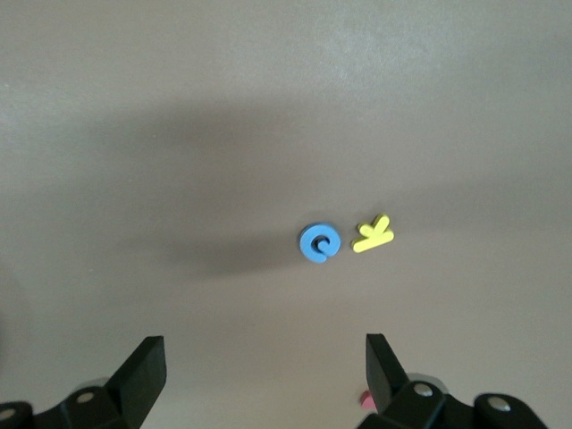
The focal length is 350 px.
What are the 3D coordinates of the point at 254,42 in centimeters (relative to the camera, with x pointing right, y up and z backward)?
(-2.3, 11.8, -23.3)

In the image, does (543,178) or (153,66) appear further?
(543,178)

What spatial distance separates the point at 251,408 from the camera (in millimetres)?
343

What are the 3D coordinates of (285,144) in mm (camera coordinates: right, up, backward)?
(-2, 53, -256)

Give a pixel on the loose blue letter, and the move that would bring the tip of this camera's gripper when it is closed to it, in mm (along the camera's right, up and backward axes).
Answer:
[319, 242], offset (36, 38, -113)

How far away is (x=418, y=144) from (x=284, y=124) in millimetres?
101

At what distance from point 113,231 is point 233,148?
120mm

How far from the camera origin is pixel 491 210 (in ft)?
0.903

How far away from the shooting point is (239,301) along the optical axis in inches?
11.86

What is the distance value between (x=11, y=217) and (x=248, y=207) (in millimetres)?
189

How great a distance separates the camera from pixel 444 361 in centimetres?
32.6

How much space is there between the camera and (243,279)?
294 millimetres

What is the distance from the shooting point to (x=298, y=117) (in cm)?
25.0

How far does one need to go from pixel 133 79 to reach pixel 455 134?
0.235 meters

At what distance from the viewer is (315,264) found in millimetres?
290

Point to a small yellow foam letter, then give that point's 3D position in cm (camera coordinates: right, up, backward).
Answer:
(373, 234), at (6.7, -1.5, -27.4)

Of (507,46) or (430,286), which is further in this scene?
(430,286)

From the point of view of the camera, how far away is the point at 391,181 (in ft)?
0.876
